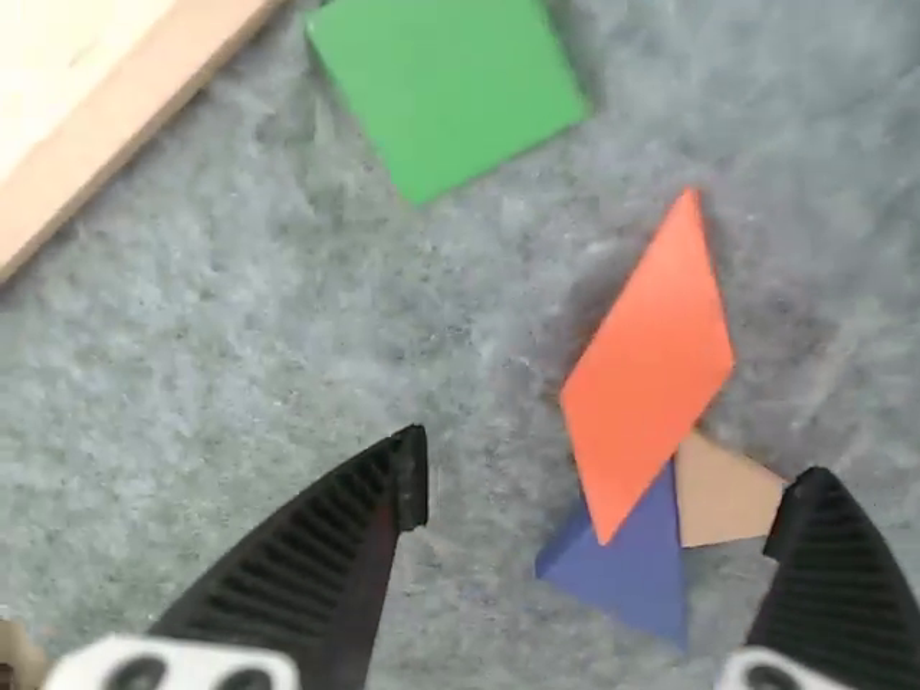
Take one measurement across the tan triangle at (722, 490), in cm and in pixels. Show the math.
True size ≈ 2.6 cm
Edge pixels: (694, 547), (741, 454)
Apparent size = sqrt((741 - 694)^2 + (547 - 454)^2) = 104 px
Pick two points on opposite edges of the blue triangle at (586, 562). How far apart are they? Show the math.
True size ≈ 3.6 cm
Edge pixels: (534, 567), (682, 553)
Apparent size = sqrt((682 - 534)^2 + (567 - 553)^2) = 149 px
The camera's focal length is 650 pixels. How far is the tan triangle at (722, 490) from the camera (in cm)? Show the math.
Distance = focal length * true size / apparent size = 650 * 2.6 / 104 = 16.2 cm
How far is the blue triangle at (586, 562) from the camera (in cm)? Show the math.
Distance = focal length * true size / apparent size = 650 * 3.6 / 149 = 15.7 cm
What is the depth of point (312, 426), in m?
0.151
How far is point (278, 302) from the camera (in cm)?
13.8
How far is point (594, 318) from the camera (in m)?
0.137
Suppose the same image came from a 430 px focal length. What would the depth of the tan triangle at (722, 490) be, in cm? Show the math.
Distance = focal length * true size / apparent size = 430 * 2.6 / 104 = 10.8 cm
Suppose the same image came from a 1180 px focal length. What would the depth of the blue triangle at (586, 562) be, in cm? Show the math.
Distance = focal length * true size / apparent size = 1180 * 3.6 / 149 = 28.5 cm
